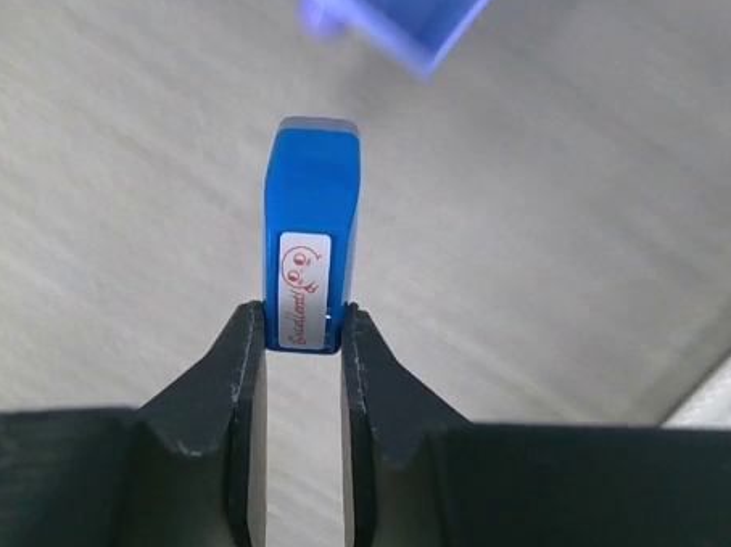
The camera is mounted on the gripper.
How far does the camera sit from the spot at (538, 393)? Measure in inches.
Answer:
11.8 inches.
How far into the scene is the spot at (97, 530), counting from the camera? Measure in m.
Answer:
0.039 metres.
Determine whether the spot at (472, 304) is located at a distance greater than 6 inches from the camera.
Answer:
Yes.
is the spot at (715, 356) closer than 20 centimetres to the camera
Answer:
No.
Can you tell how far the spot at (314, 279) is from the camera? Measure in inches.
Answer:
5.0 inches.
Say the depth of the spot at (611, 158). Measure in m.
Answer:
0.260 metres.
